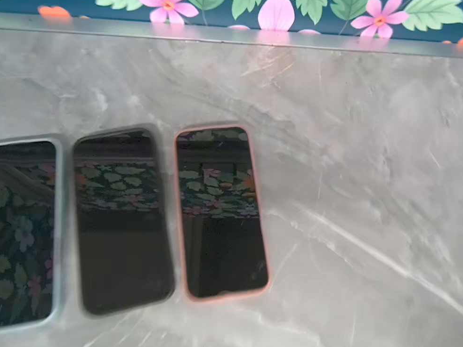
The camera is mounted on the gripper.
Query: From the pink phone case at 221,210, how far is the light blue phone case at 12,235?
(a) 17 cm (b) 6 cm (c) 4 cm (d) 10 cm
Result: (a) 17 cm
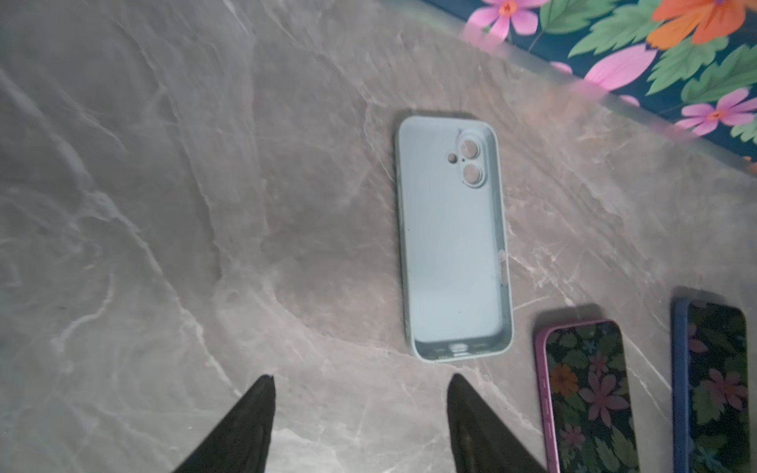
Query: From the grey marble counter at 164,205, how far is the light blue phone case at 452,246?
(a) 11 cm (b) 18 cm
Result: (b) 18 cm
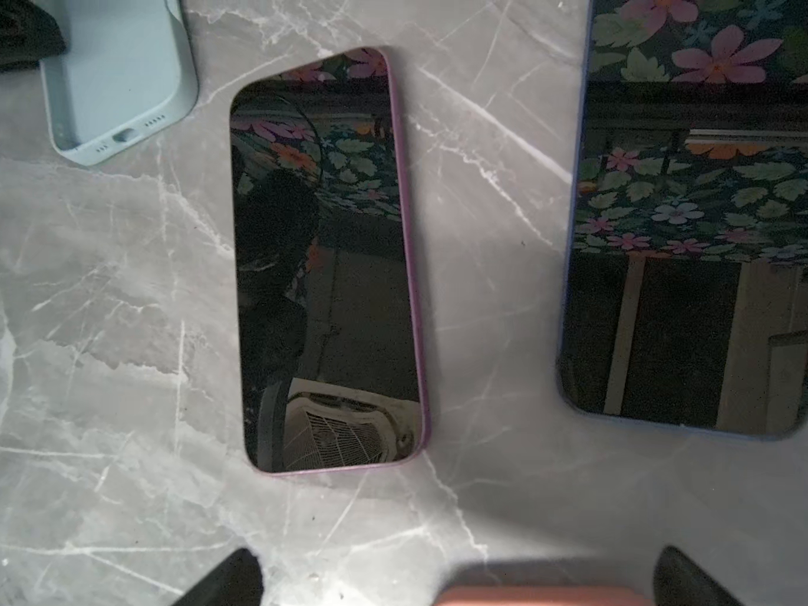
Query: From the pink-edged phone at 326,264, how far is the blue-edged phone at 695,232?
(a) 12 cm (b) 5 cm (c) 8 cm
Result: (a) 12 cm
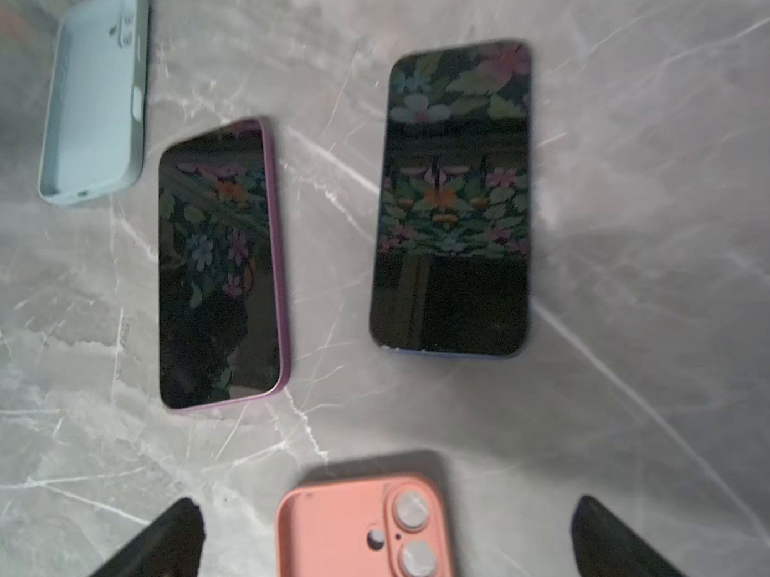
Query: From the blue-rimmed phone at 453,195, how far is the purple-rimmed phone at 221,264?
(a) 13 cm (b) 27 cm
Result: (a) 13 cm
